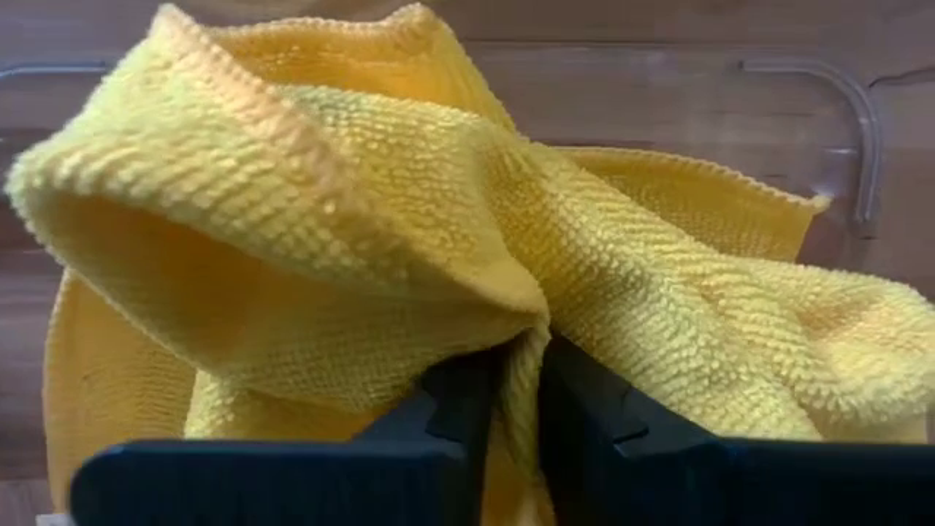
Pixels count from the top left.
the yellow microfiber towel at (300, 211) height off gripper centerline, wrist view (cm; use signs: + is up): 4
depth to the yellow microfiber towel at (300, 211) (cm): 6
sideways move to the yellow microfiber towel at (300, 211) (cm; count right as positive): -3
